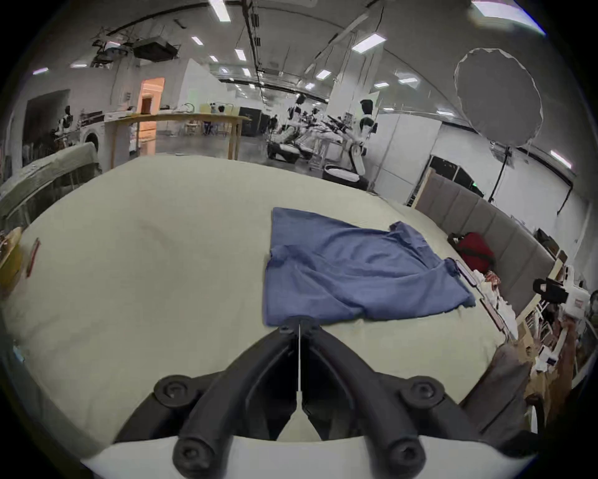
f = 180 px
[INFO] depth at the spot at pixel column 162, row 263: 24 cm.
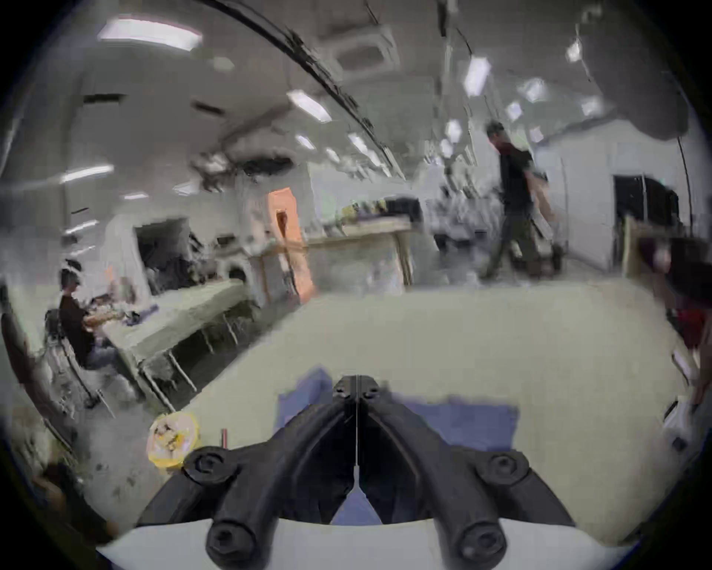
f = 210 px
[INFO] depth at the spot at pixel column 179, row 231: 490 cm.
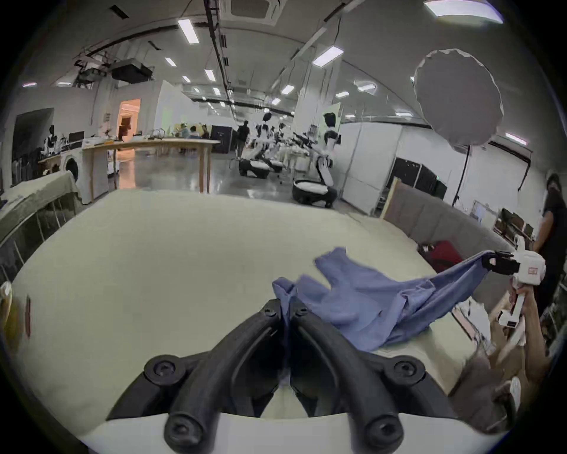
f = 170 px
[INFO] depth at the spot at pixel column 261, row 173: 361 cm.
